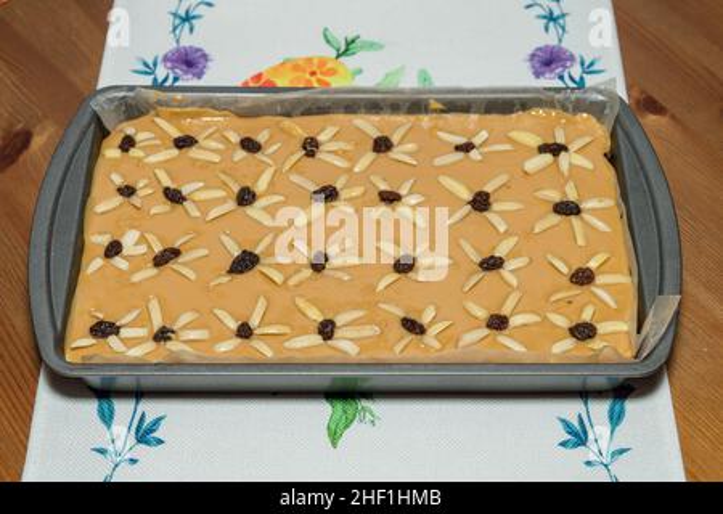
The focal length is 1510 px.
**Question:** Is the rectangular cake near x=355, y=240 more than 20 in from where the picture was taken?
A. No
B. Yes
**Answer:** B.

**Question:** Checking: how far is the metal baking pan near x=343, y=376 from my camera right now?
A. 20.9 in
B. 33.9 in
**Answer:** B.

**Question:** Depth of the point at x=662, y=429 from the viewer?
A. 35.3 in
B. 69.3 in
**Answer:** A.

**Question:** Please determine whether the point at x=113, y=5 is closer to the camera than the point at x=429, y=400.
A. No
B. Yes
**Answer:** A.

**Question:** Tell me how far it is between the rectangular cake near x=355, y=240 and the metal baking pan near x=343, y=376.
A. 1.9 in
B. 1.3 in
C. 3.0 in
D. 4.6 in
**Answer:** D.

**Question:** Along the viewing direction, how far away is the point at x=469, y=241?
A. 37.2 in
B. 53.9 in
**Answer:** A.

